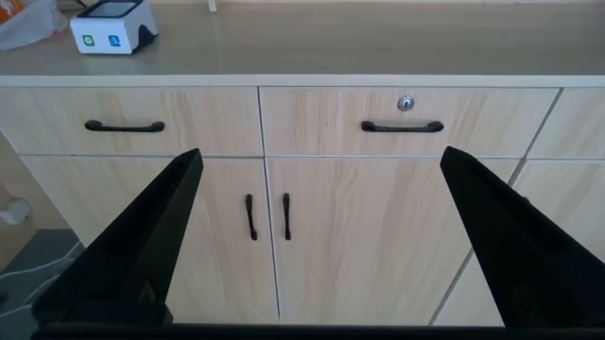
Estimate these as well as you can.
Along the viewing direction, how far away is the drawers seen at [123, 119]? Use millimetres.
508 millimetres
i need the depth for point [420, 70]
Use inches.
18.7 inches
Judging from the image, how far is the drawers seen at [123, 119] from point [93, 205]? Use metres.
0.262 metres
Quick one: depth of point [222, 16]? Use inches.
26.9 inches
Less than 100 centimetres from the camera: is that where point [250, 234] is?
yes
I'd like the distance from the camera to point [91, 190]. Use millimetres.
624 millimetres
